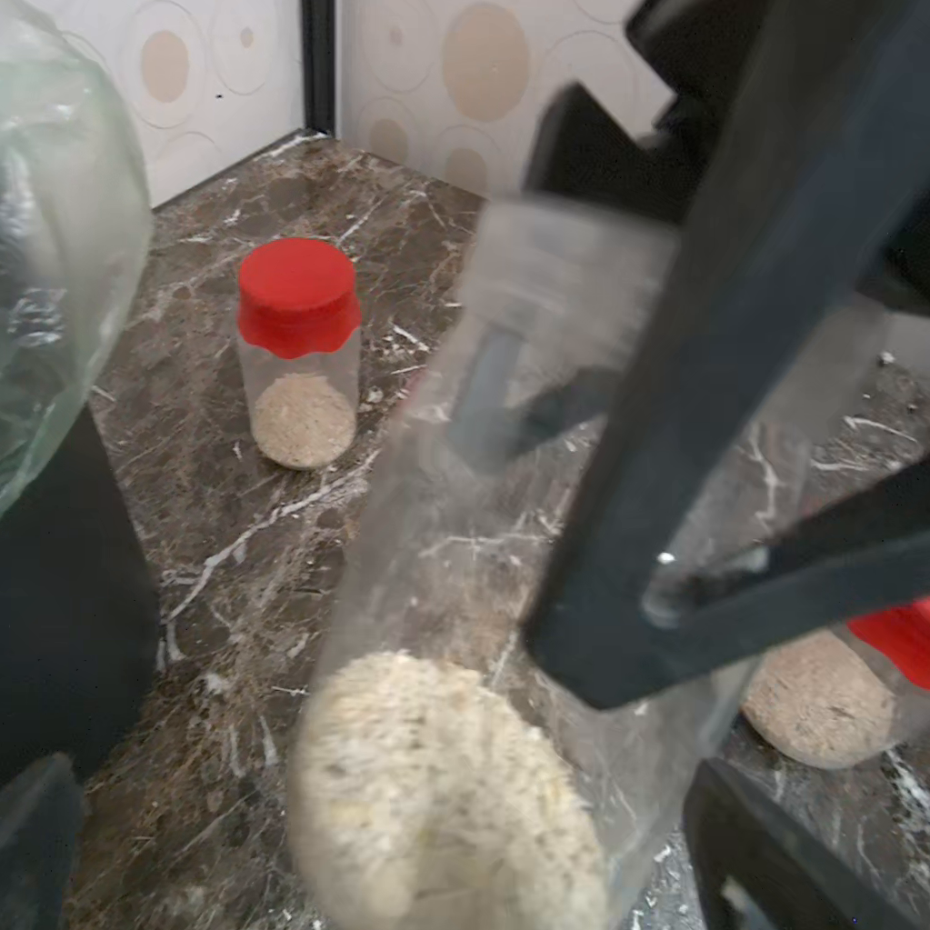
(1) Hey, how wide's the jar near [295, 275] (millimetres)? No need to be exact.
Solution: 68 mm
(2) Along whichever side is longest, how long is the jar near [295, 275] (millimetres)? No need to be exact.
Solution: 137 mm
